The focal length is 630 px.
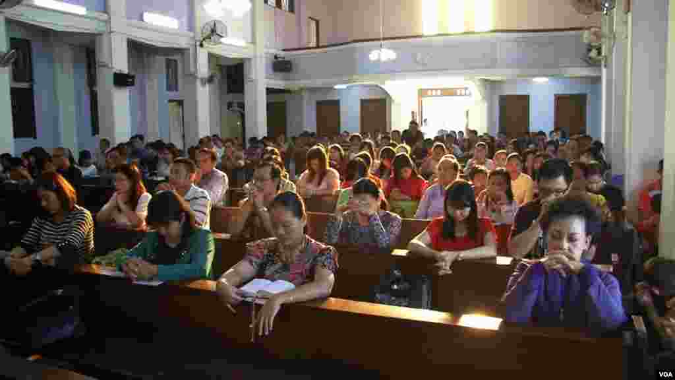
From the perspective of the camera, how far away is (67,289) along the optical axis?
11.9ft

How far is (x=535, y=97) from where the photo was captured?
18375 millimetres

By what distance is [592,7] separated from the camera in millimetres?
8148

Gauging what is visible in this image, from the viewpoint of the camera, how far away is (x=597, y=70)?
15555mm

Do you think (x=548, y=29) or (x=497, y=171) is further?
(x=548, y=29)

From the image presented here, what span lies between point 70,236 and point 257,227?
1394mm

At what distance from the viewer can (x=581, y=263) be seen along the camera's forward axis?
2.54m

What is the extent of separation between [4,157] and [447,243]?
747cm

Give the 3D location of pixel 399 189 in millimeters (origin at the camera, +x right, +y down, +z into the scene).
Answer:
(658, -4, 6762)

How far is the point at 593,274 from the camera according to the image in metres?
2.50

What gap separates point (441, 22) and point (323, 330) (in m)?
19.7

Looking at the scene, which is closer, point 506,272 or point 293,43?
point 506,272

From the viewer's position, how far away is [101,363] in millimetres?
3146

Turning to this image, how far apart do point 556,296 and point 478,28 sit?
63.6 ft

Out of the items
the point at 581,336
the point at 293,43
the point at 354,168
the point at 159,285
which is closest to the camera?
the point at 581,336

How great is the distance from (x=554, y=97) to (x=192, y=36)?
10.3m

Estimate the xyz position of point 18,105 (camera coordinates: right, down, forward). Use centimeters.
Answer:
(-632, -166, 1252)

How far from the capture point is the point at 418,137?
45.2 feet

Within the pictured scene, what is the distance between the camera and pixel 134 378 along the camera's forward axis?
2.84 m

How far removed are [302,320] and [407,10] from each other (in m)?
20.0

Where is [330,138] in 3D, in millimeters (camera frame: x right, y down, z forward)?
(-189, -1397, 17312)

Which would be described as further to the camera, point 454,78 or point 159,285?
point 454,78

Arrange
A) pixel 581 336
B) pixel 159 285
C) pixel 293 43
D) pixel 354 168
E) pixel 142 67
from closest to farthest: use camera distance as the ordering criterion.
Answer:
pixel 581 336, pixel 159 285, pixel 354 168, pixel 142 67, pixel 293 43
